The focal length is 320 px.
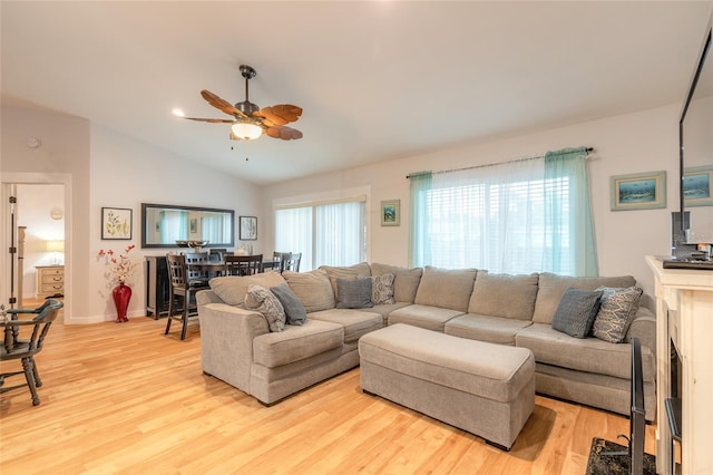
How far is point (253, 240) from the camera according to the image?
6.88 m

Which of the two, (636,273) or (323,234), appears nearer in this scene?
(636,273)

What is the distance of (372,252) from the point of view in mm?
4945

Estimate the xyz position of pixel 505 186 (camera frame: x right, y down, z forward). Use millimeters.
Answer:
(1692, -577, 3668)

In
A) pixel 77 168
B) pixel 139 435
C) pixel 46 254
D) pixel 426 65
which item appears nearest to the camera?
pixel 139 435

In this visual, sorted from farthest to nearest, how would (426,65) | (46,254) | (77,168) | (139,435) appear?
1. (46,254)
2. (77,168)
3. (426,65)
4. (139,435)

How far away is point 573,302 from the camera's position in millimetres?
2576

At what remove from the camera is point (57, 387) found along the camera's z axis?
2639mm

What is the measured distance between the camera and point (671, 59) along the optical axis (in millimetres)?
2277

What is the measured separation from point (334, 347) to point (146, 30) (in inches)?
123

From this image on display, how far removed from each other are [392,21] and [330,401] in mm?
2779

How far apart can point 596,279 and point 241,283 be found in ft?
10.4

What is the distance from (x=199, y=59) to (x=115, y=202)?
123 inches

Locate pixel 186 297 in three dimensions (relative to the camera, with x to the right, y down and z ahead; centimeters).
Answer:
(-214, 75, 407)

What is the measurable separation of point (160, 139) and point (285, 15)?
3.76m

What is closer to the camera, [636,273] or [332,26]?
[332,26]

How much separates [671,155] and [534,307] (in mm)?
1754

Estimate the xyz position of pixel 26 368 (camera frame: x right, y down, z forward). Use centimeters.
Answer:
(-242, 96, 236)

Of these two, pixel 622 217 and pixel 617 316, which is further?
pixel 622 217

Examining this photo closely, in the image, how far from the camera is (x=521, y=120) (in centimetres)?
330

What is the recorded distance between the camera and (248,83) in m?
3.28

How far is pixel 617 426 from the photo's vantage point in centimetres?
209

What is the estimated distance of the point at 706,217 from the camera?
132cm
